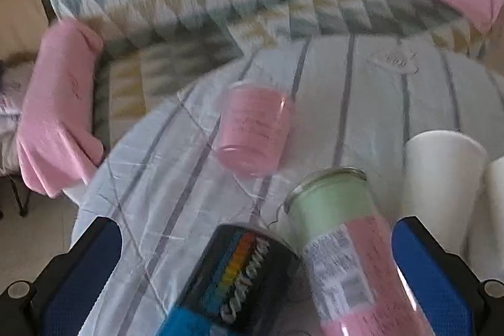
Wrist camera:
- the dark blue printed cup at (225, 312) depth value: 6.4 in
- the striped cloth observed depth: 14.2 in
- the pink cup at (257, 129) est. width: 2.5 in
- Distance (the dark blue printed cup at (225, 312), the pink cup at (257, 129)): 6.2 in
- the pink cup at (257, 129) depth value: 11.1 in
